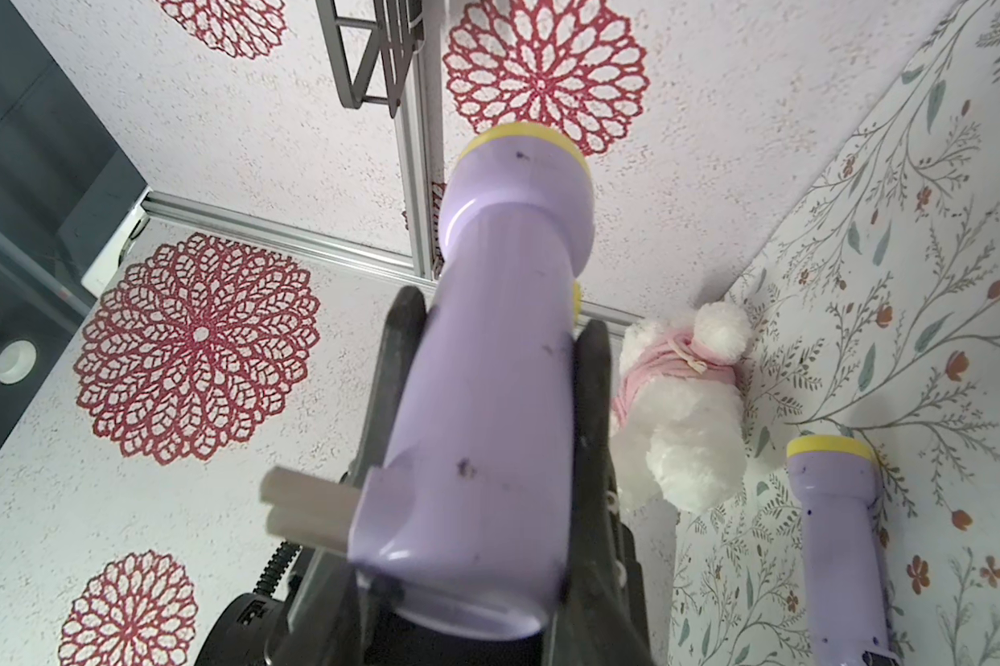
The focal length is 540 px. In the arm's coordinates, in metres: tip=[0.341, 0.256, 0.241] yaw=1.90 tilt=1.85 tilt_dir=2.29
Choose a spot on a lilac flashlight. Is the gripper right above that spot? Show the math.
Lilac flashlight: pixel (835, 480)
Going straight down, the gripper lands at: (477, 604)
Offset right in the picture ≈ 0.176 m
Offset up in the picture ≈ 0.208 m
Picture right, in the arm's axes = (cos(yaw), sin(yaw)) = (cos(1.90), sin(1.90)) = (-0.323, 0.946)
Picture up, in the arm's axes = (-sin(yaw), cos(yaw)) = (-0.946, -0.323)
Move = offset right · picture right + offset up · picture up = 0.176 · (-0.323, 0.946) + 0.208 · (-0.946, -0.323) = (-0.254, 0.099) m
New position = tip + move = (0.341, 0.256) + (-0.254, 0.099) = (0.087, 0.355) m
Distance to move = √((-0.254)² + 0.099²) = 0.273 m
Lined up (within 0.02 m)? 0.273 ≥ 0.02, so no
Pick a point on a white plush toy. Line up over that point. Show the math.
White plush toy: pixel (674, 444)
Going straight down, the gripper lands at: (477, 604)
Offset right in the picture ≈ 0.225 m
Offset up in the picture ≈ 0.297 m
Picture right, in the arm's axes = (cos(yaw), sin(yaw)) = (cos(1.90), sin(1.90)) = (-0.323, 0.946)
Picture up, in the arm's axes = (-sin(yaw), cos(yaw)) = (-0.946, -0.323)
Move = offset right · picture right + offset up · picture up = 0.225 · (-0.323, 0.946) + 0.297 · (-0.946, -0.323) = (-0.354, 0.117) m
New position = tip + move = (0.341, 0.256) + (-0.354, 0.117) = (-0.013, 0.373) m
Distance to move = √((-0.354)² + 0.117²) = 0.373 m
Already lined up (within 0.02 m)? 0.373 ≥ 0.02, so no
